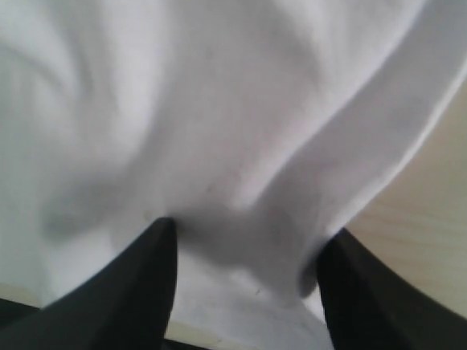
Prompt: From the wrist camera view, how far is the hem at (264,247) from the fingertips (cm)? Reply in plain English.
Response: The Euclidean distance from the gripper fingertips to the hem at (264,247) is 0.7 cm.

